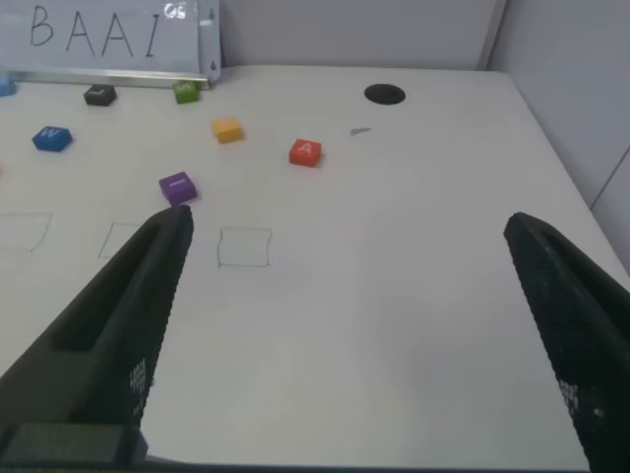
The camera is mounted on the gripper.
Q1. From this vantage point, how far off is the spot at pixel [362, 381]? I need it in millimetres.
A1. approx. 319 mm

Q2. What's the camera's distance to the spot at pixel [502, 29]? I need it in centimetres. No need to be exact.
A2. approx. 66 cm

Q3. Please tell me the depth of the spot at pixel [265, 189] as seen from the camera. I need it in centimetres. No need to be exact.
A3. approx. 47 cm

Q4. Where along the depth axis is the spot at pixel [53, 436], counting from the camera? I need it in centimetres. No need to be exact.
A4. approx. 6 cm

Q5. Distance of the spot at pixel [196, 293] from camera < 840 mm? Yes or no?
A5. yes

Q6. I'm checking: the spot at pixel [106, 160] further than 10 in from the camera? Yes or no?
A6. yes

